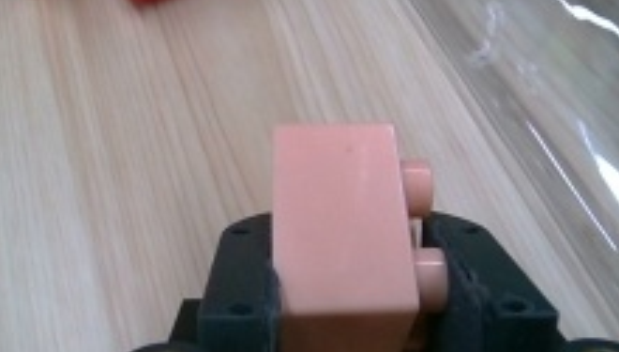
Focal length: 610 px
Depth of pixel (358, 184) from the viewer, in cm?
From where the picture was taken, pixel (358, 184) is about 8.0 centimetres away.
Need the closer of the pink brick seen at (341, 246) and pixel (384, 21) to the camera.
The pink brick seen at (341, 246) and pixel (384, 21) differ in depth, and the closer of them is the pink brick seen at (341, 246).
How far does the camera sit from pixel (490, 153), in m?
From where the picture was taken, pixel (490, 153) is about 0.133 metres away.
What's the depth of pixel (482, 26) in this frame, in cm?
The z-distance from the camera to pixel (482, 26) is 15.4 centimetres.
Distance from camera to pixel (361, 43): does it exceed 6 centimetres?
Yes
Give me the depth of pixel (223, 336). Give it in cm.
From where the picture was taken, pixel (223, 336) is about 6.6 centimetres away.
